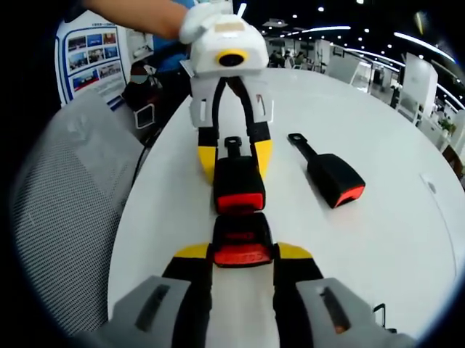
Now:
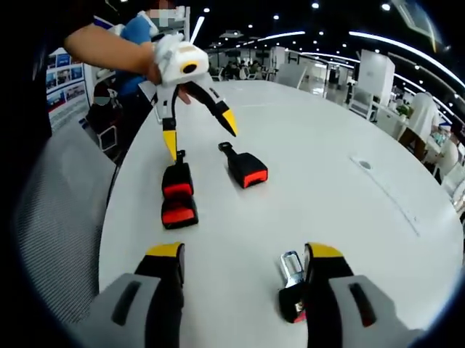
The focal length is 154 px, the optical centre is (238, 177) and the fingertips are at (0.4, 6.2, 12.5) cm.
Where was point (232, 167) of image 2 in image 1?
[315, 172]
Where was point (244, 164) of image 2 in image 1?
[334, 172]
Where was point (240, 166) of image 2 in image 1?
[330, 174]
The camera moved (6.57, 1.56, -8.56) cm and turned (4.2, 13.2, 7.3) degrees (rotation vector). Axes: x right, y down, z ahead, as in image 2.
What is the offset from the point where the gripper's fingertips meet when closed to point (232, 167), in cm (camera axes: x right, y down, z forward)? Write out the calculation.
In image 1: (315, 172)
Lens distortion: too large to triangulate
Depth by eye: about 27.4 cm
Right of the camera = (x - centre x) * depth / focal length = (232 - 238) * 27.4 / 154 = -1.1 cm
Down from the camera = (y - centre y) * depth / focal length = (167 - 177) * 27.4 / 154 = -1.8 cm
From the fingertips = (right, down, depth) - fingertips = (-1.1, -1.8, 27.4) - (0.4, 6.2, 12.5) = (-1.5, -8.0, 14.9) cm
If I closed now, would that point be between the fingertips? no
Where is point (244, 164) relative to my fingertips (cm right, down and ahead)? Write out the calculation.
In image 1: (334, 172)
Lens distortion: too large to triangulate
Depth by eye: about 25.9 cm
Right of the camera = (x - centre x) * depth / focal length = (244 - 238) * 25.9 / 154 = 1.0 cm
Down from the camera = (y - centre y) * depth / focal length = (164 - 177) * 25.9 / 154 = -2.2 cm
From the fingertips = (right, down, depth) - fingertips = (1.0, -2.2, 25.9) - (0.4, 6.2, 12.5) = (0.6, -8.4, 13.4) cm
If I closed now, would that point be between the fingertips? no
